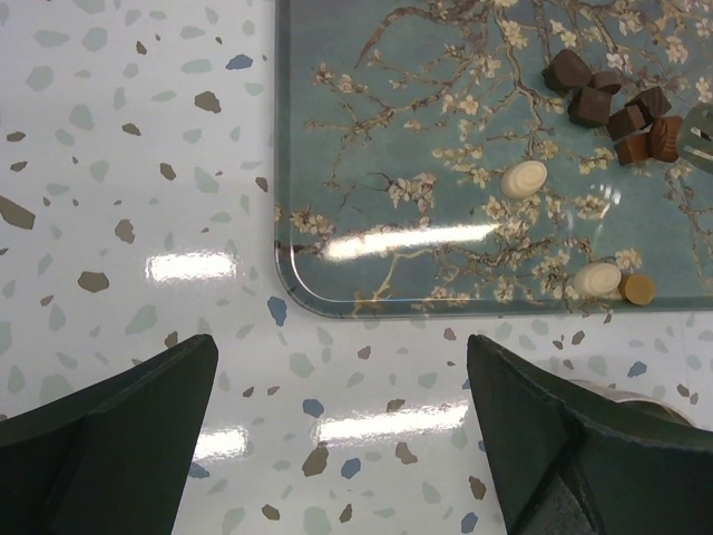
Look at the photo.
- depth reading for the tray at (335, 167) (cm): 31.9
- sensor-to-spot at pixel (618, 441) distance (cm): 6.4
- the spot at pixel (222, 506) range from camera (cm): 29.1
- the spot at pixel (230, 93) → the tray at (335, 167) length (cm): 9.4
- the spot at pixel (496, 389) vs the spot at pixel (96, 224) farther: spot at pixel (96, 224)
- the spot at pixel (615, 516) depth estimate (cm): 6.5
